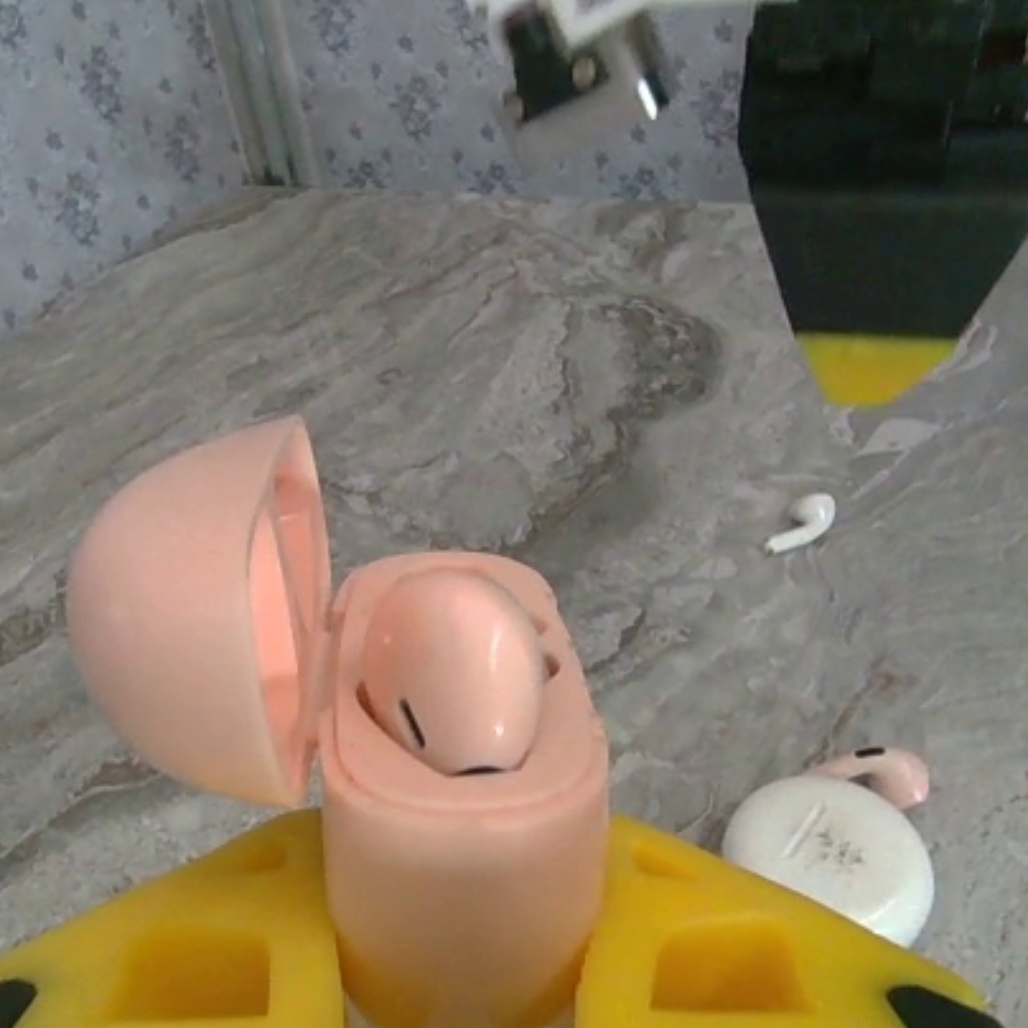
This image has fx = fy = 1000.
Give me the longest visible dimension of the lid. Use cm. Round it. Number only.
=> 3
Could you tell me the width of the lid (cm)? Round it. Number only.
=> 2
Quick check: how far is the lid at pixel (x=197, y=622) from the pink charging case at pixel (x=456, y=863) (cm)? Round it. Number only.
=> 2
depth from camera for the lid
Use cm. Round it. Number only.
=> 7
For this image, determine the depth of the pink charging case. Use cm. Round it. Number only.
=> 6
